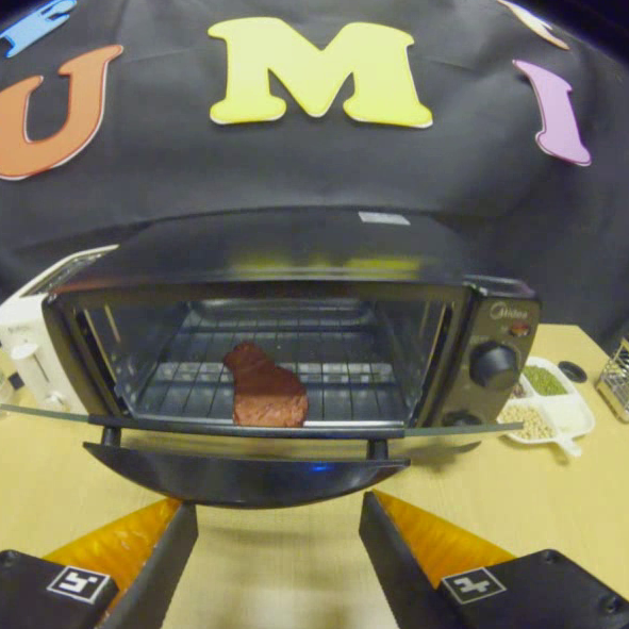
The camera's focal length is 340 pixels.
Q: Going by the image alone, is the white tray at 565,412 on the right or the left of the food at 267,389?
A: right
Q: Would the food be too wide for fingers opened to 40 millimeters? Write 1 for yes and 0 for no.
A: 1
